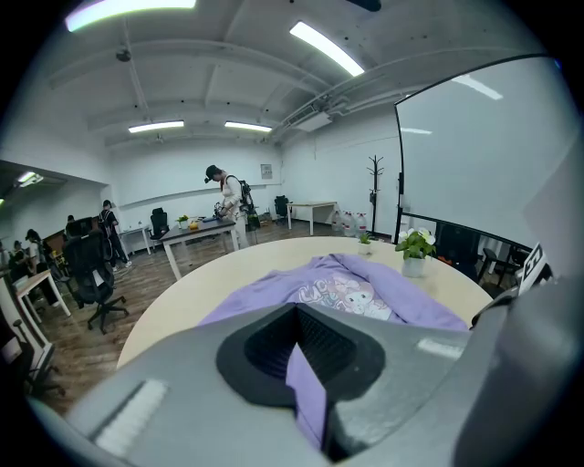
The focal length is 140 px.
- Which is closest to the camera between pixel [373, 165] and pixel [253, 161]?
= pixel [373, 165]
- Give the depth of pixel [338, 232] relative to the camera. Give it in feet.
= 11.3
- Pixel [322, 177] or pixel [349, 188]: which one is nearer the camera?
= pixel [349, 188]
- Can you tell how far pixel [244, 132] is from the camera? Give it in feet.
= 11.8
- How far from pixel [373, 165] is pixel [253, 161]? Give it in feet.
= 12.4
